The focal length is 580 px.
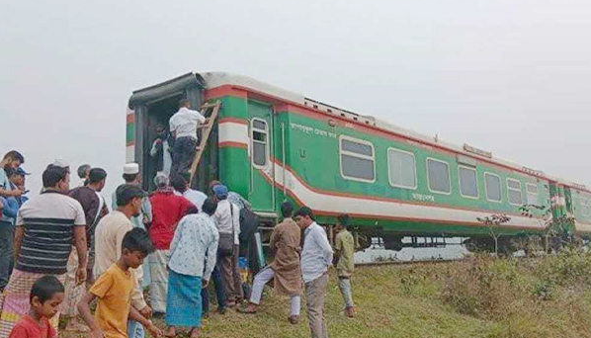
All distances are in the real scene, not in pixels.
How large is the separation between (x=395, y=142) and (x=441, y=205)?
7.15 ft

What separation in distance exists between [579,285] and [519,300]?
3.75 meters

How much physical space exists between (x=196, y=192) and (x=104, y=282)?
10.4 feet

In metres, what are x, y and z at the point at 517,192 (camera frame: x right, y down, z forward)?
(6.34, 0.66, 16.68)

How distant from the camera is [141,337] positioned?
165 inches

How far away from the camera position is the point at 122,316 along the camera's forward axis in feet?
11.8

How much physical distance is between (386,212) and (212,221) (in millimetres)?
5623

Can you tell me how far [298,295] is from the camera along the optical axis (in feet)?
22.3

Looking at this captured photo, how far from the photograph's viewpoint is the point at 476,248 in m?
14.9

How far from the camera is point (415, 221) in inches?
471

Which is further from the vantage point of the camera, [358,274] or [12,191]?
[358,274]

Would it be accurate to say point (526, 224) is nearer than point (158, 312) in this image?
No

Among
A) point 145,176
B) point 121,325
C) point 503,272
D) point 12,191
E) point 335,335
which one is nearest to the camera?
point 121,325

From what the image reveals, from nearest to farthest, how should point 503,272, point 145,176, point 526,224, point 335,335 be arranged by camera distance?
point 335,335 → point 145,176 → point 503,272 → point 526,224

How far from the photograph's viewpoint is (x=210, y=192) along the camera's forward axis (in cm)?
779

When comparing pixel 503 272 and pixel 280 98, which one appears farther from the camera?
pixel 503 272

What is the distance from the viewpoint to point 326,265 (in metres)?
5.94

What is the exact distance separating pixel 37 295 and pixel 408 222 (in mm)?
9368

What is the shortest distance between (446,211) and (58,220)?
1031 centimetres

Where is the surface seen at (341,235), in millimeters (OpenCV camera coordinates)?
(622, 903, 7916)

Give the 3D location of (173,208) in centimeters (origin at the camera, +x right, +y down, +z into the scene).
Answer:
(-126, 40, 601)

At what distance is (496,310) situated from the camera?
29.9ft

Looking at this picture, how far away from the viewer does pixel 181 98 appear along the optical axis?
853cm
